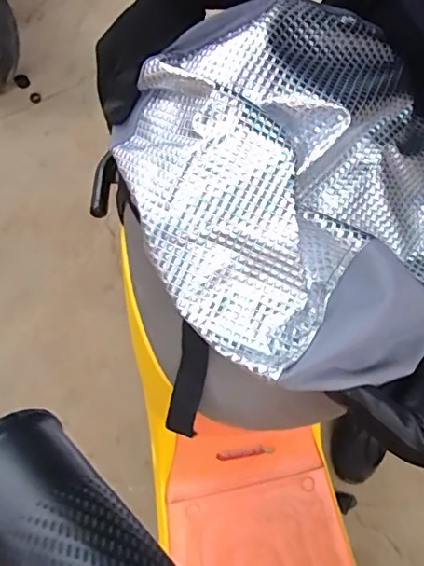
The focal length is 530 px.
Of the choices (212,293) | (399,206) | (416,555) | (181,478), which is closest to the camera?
(212,293)

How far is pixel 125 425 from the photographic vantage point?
1.175 metres

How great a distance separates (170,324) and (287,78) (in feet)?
0.722

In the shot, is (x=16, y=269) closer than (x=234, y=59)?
No

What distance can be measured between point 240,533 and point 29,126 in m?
1.339

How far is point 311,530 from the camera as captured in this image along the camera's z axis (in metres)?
0.786

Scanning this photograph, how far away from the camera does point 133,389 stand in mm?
1209

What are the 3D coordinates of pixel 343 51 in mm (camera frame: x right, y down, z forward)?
(107, -188, 400)

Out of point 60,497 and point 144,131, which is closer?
point 60,497

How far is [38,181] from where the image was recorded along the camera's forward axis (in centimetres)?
153.4

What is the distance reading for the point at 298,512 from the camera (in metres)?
0.789

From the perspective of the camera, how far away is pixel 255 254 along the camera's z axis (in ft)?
1.211

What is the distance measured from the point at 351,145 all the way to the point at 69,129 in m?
1.359

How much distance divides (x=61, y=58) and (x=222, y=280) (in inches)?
65.43

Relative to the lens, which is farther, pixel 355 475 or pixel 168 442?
pixel 355 475

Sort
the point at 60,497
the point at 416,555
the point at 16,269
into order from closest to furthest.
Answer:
the point at 60,497 → the point at 416,555 → the point at 16,269

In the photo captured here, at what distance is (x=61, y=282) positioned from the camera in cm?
134.5

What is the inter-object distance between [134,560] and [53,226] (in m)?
1.381

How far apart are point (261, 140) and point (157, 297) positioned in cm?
16.8

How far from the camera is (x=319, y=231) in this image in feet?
1.233

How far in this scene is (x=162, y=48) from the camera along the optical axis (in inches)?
15.85

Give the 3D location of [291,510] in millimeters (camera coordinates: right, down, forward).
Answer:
(118, 320, 788)

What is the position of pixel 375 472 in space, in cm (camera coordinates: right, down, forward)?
(32.7, 36.9, 105.9)
